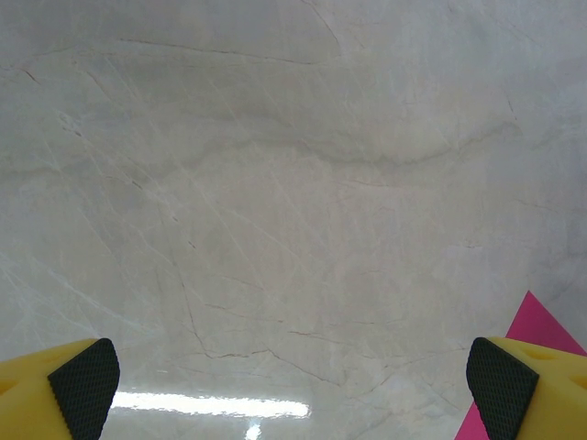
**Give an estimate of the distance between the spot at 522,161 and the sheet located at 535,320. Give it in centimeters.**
14.3 centimeters

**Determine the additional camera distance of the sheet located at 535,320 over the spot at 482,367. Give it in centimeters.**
23.2 centimeters

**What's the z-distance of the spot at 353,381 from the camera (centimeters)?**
23.5 centimeters

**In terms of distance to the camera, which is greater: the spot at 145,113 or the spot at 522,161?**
the spot at 522,161

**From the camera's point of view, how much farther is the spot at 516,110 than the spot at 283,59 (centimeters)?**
8.8 centimeters

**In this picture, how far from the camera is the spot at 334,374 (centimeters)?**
22.8 centimeters

